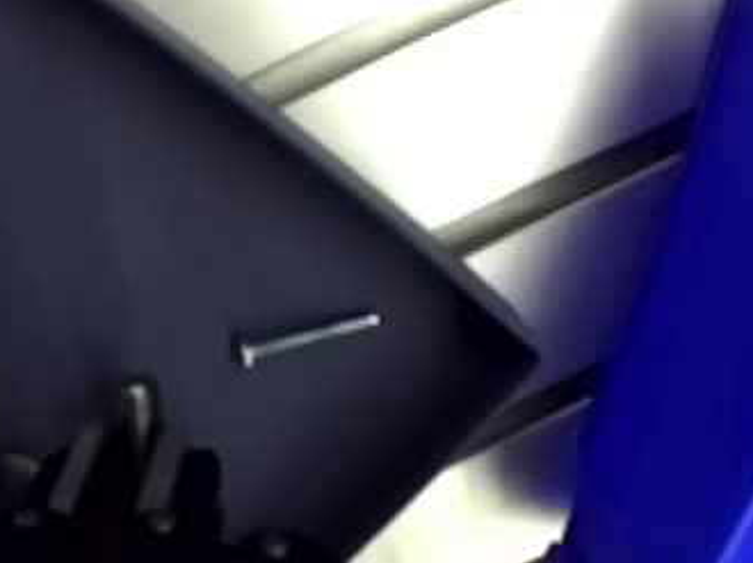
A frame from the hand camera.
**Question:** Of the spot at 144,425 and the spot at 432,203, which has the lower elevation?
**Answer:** The spot at 432,203.

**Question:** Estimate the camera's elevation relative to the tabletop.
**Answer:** Roughly 19.1 cm.

